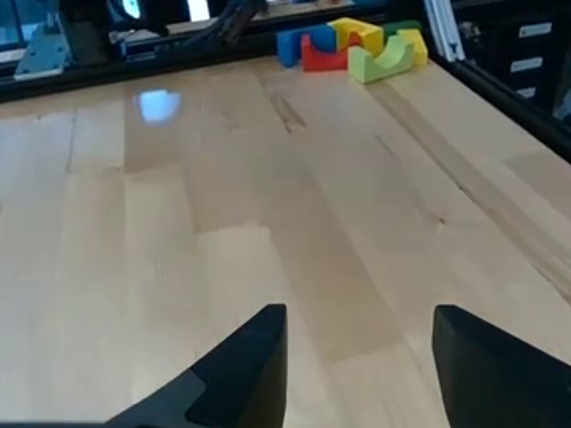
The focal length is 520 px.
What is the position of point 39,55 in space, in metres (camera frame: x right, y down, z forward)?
(-0.276, -0.178, 0.601)

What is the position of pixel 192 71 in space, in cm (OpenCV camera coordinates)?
(-10.3, -15.7, 58.9)

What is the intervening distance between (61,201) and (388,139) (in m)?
0.265

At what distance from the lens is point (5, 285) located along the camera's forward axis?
0.331 metres

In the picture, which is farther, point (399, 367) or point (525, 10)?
point (525, 10)

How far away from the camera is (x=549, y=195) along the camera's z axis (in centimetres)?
35.8

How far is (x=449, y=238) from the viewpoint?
0.329 metres

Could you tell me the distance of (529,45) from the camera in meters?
0.676

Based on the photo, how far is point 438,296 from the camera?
0.290 metres

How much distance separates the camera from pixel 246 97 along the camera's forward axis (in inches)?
20.65

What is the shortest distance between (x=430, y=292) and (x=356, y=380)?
0.075m

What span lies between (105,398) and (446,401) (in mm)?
210

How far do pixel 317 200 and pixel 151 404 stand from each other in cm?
31.6

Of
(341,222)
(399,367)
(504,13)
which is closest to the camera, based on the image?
(399,367)

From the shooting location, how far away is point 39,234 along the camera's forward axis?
37.2 cm

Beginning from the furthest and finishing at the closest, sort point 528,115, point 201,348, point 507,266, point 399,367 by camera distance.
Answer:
point 528,115
point 507,266
point 201,348
point 399,367

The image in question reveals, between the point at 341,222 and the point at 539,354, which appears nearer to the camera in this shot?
the point at 539,354

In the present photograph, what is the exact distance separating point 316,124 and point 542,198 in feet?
0.655

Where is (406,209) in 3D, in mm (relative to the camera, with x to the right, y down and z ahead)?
(84, -2, 358)

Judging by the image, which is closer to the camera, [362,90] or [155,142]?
[155,142]

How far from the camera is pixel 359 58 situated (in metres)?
0.528

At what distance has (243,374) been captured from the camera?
0.072 m

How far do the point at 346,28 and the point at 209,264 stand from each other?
366 millimetres
